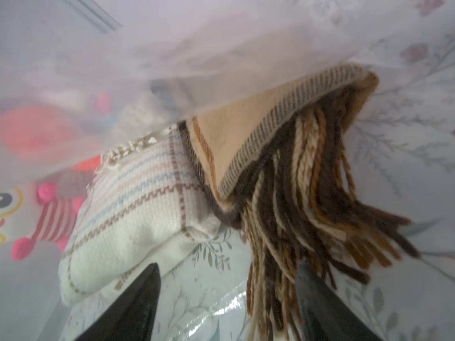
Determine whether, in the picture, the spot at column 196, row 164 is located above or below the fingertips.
Above.
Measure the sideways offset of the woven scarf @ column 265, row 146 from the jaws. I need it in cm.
2.1 cm right.
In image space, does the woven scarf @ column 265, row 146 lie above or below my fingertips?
Above.
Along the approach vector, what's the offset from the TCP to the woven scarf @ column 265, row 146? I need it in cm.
4.0 cm.
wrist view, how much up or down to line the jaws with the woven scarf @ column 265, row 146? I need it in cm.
4.9 cm up.
